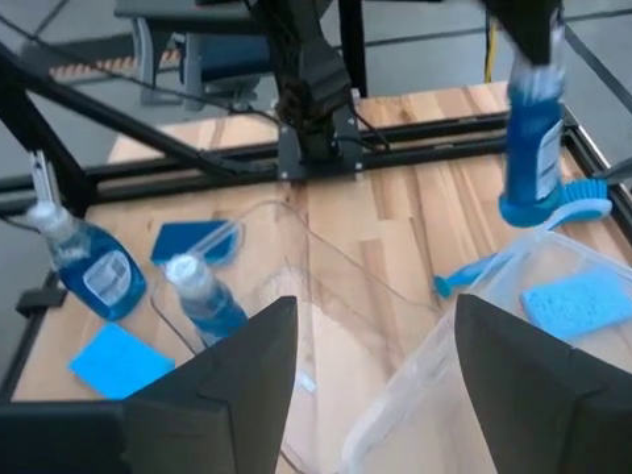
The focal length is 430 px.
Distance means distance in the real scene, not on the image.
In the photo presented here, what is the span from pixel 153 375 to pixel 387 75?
2173 millimetres

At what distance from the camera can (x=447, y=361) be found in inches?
13.03

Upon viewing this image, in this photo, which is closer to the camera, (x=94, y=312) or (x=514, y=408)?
(x=514, y=408)

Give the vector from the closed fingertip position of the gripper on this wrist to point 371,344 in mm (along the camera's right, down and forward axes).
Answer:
(44, 97, 351)

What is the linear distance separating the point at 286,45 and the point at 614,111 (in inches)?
80.20

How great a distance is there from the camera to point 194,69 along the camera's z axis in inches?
56.78

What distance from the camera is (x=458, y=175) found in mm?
600

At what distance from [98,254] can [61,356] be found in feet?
0.450

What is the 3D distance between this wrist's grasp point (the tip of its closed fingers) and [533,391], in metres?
0.044

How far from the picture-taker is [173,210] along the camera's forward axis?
0.639 metres

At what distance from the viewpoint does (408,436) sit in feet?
1.294

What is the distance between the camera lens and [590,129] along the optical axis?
1860mm

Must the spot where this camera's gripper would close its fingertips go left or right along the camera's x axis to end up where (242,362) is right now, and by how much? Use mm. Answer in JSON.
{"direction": "left", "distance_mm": 28}

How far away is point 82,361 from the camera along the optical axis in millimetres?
483

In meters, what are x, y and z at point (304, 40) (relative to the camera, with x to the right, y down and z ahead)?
(-0.012, -0.227, 0.496)

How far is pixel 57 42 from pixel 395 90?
2.490 meters

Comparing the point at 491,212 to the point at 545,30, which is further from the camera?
the point at 491,212

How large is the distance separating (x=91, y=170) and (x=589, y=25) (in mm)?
2860

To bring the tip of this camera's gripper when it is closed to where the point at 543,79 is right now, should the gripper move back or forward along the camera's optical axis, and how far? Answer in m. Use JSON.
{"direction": "forward", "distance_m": 0.184}

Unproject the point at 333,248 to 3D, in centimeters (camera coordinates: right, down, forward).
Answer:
(2.4, 1.4, 55.0)

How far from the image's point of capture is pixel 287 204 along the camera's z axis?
24.03 inches

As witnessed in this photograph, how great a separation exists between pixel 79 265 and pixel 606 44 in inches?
111.32

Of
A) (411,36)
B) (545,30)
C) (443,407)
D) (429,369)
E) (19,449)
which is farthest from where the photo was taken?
(411,36)

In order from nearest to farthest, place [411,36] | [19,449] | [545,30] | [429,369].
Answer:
[19,449] → [545,30] → [429,369] → [411,36]

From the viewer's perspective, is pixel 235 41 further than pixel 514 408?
Yes

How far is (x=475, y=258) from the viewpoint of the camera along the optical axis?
50.9 centimetres

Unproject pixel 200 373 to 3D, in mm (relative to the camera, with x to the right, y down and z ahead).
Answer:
(-18, 21, 66)
